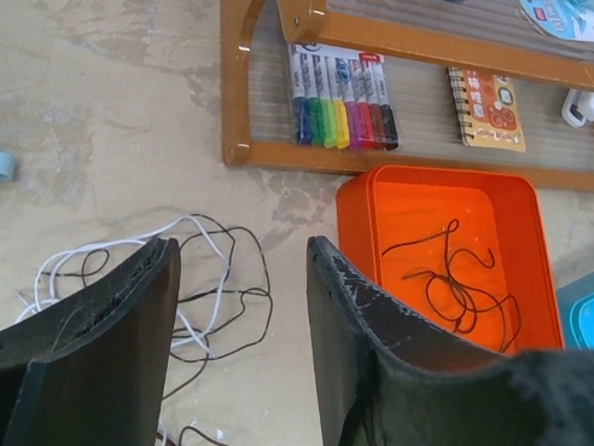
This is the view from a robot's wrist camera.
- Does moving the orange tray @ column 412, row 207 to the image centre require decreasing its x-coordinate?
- Yes.
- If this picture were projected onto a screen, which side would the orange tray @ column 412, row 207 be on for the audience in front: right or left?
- Right.
